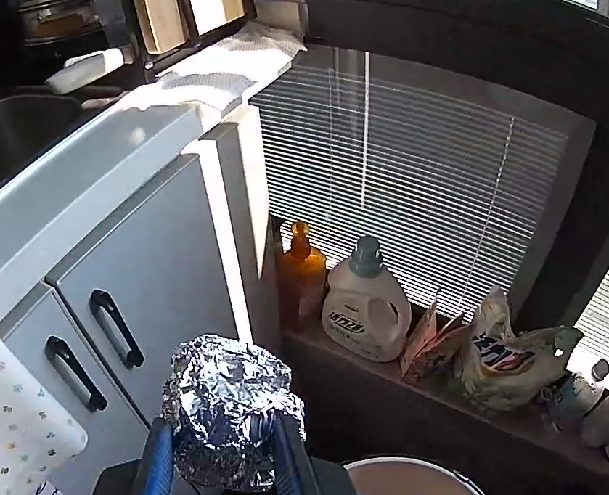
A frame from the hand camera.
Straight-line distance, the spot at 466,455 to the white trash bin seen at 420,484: 51.5 centimeters.
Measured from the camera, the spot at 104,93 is 44.7 centimeters away.
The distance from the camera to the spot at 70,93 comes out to 46.9 centimeters.
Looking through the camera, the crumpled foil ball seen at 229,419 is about 11.4 centimeters away.
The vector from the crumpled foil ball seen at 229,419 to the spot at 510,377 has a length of 64.0 centimeters.
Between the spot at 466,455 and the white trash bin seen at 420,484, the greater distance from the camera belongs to the spot at 466,455.
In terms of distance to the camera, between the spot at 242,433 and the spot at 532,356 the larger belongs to the spot at 532,356.
